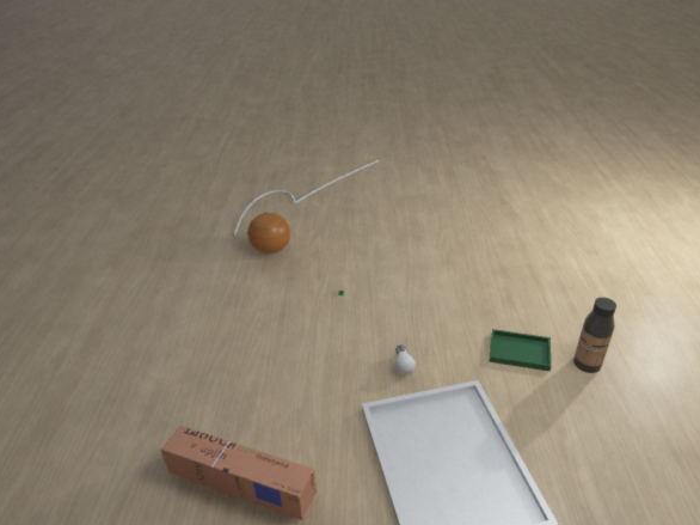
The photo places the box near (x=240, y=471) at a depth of 26.3 in.
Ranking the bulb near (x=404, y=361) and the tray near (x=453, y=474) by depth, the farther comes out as the bulb.
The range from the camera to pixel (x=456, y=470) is 27.9 in.
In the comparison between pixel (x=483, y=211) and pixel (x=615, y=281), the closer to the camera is pixel (x=615, y=281).
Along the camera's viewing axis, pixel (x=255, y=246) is 43.5 in out.
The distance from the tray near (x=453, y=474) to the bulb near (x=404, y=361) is 7.2 in.
